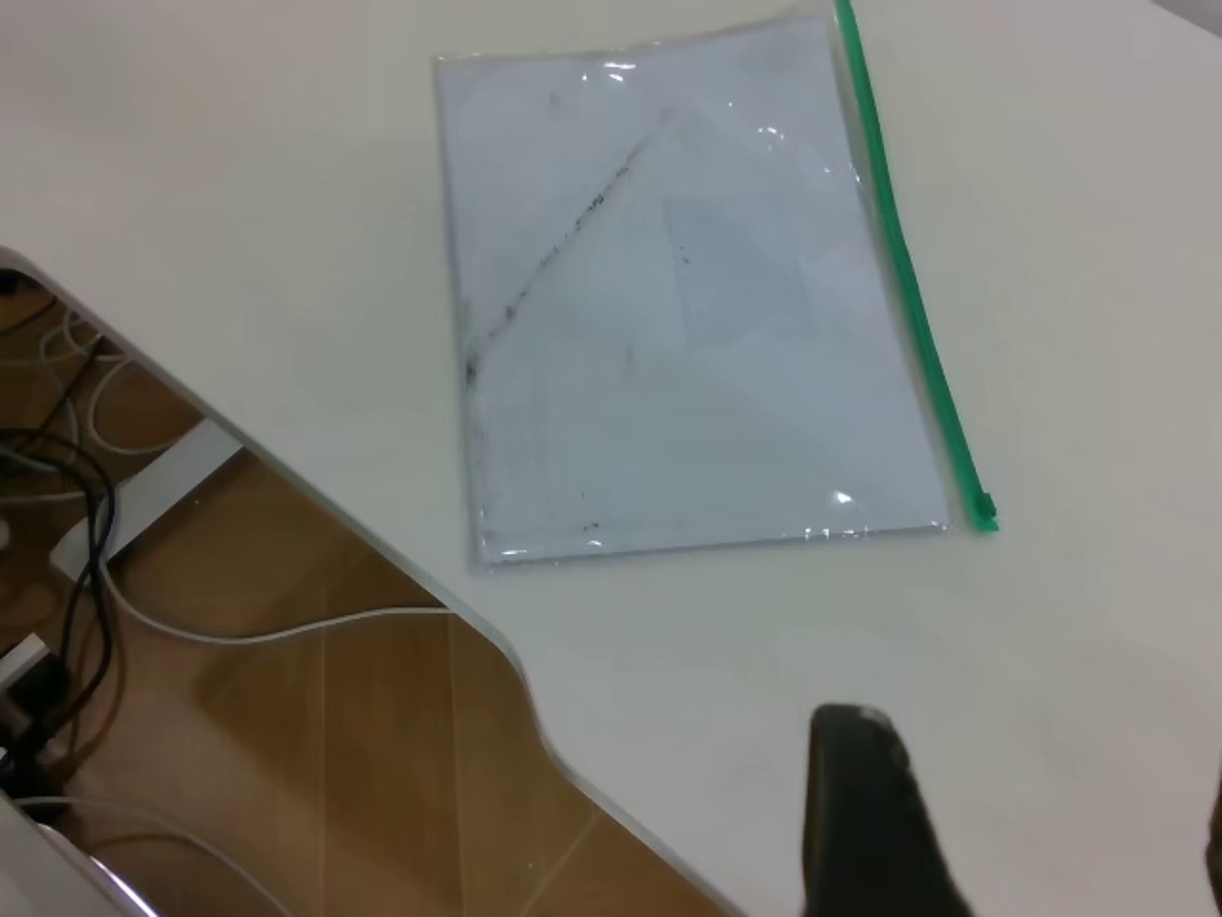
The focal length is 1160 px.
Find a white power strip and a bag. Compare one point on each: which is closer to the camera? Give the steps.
White power strip: pixel (142, 501), depth ≈ 146.6 cm
Bag: pixel (688, 306), depth ≈ 58.2 cm
Compare the depths: 58.2 < 146.6
Closer to the camera: bag
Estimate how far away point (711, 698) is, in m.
0.48
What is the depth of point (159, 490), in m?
1.47
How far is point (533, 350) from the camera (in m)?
0.56
